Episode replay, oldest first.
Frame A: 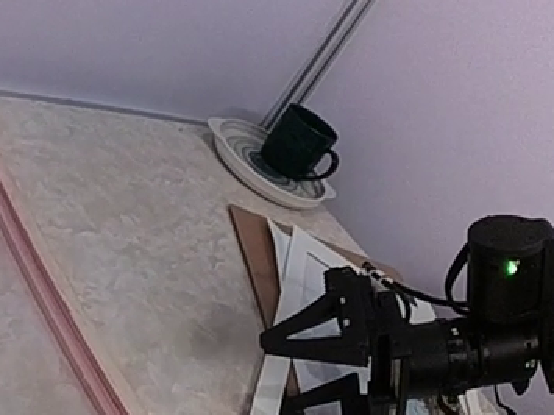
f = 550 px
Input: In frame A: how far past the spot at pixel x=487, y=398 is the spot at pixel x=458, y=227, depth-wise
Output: 5.4 inches
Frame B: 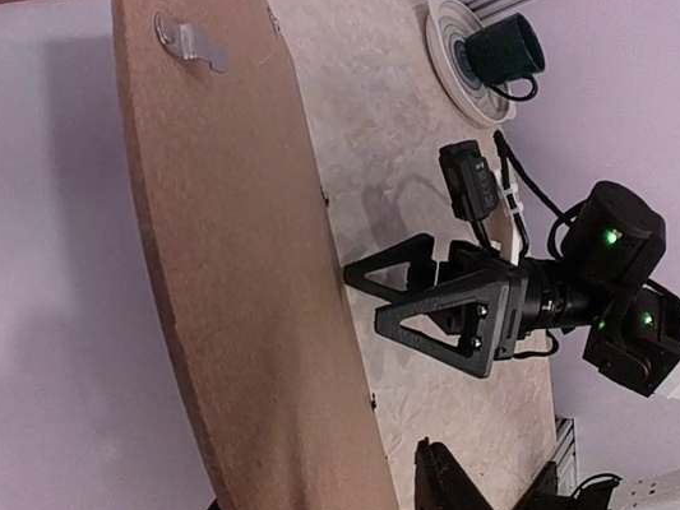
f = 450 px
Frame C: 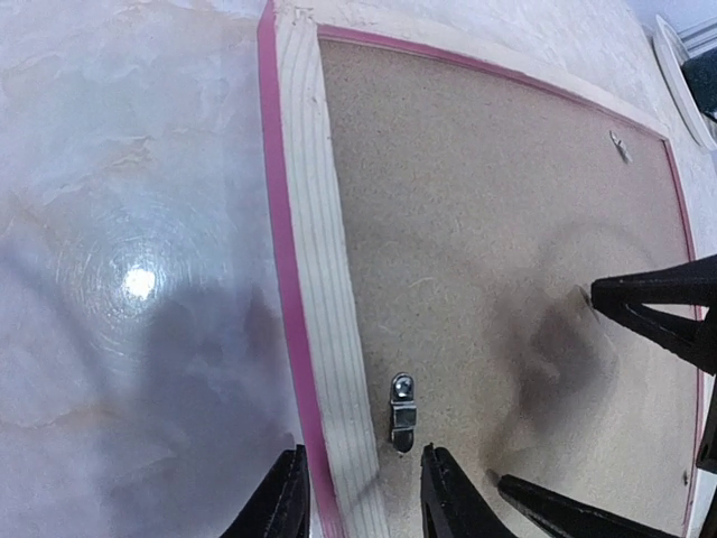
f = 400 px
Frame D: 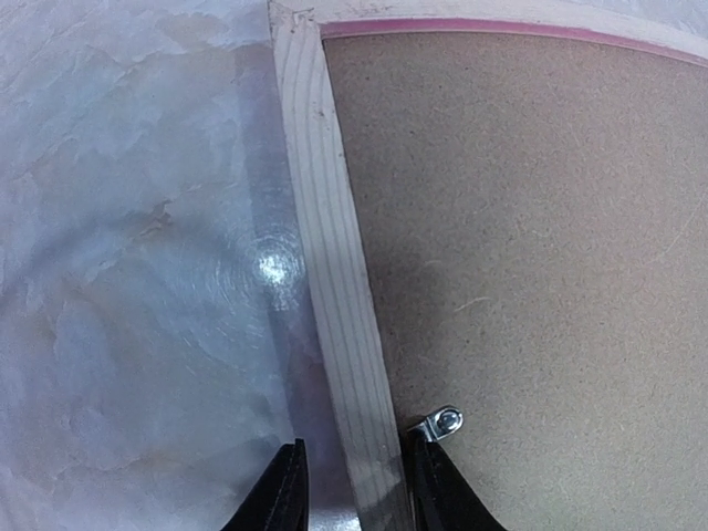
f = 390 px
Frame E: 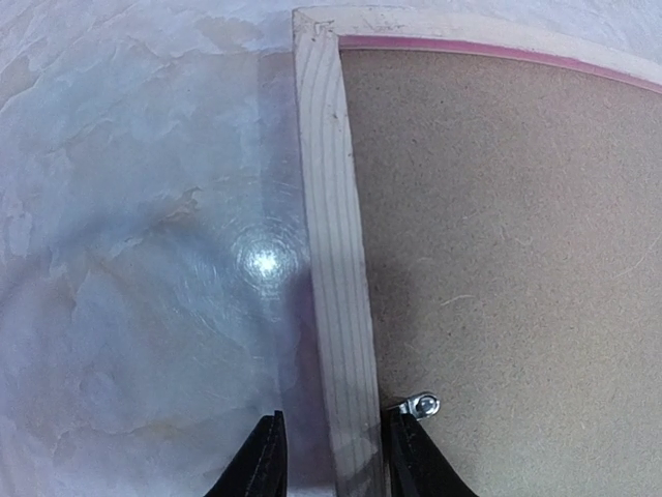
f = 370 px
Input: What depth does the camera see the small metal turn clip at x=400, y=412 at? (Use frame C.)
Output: 4.4 inches
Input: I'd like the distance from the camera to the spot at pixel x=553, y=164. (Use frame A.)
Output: 28.3 inches
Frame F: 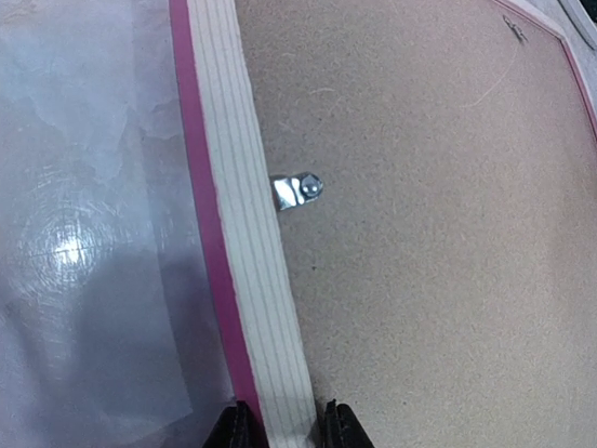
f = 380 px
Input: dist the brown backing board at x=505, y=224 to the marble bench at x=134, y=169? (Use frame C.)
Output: 5.1 inches
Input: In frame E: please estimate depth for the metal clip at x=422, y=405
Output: 4.2 inches
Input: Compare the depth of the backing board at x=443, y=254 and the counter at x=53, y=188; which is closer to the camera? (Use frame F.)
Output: The counter
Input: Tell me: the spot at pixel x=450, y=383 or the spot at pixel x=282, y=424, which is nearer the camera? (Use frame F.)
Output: The spot at pixel x=282, y=424
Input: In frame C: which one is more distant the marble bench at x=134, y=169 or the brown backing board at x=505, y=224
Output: The brown backing board
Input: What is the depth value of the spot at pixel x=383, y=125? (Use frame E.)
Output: 4.6 inches
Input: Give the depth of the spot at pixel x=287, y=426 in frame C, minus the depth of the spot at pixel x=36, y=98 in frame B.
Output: -3.9 inches
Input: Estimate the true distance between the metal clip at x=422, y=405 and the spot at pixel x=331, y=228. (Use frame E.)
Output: 2.5 inches
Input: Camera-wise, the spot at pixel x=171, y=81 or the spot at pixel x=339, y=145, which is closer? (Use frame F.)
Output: The spot at pixel x=171, y=81
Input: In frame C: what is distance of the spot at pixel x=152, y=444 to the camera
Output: 3.6 inches
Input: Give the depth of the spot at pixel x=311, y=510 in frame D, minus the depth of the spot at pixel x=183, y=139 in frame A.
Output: -25.0 inches
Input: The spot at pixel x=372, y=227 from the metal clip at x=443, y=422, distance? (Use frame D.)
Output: 2.4 inches
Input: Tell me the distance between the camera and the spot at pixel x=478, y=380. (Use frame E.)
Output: 4.3 inches
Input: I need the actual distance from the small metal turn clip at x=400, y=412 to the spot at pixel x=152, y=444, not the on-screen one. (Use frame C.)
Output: 2.8 inches
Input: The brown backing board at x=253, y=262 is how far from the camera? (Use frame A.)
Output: 23.1 inches
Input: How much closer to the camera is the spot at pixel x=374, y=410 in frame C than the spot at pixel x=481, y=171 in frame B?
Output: 6.9 inches
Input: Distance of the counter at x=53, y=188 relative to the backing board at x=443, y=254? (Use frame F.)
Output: 5.2 inches
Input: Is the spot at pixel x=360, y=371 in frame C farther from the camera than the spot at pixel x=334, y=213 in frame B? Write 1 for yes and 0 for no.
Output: 0
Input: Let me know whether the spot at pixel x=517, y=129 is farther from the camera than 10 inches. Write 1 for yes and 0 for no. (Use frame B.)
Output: 1
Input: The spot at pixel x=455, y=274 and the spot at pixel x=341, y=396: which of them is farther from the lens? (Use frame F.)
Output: The spot at pixel x=455, y=274
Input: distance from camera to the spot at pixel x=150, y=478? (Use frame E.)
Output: 3.9 inches
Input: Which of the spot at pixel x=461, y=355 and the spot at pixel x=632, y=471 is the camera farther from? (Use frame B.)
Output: The spot at pixel x=632, y=471
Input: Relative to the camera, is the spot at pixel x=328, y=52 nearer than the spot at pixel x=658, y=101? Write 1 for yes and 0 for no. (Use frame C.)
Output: 1
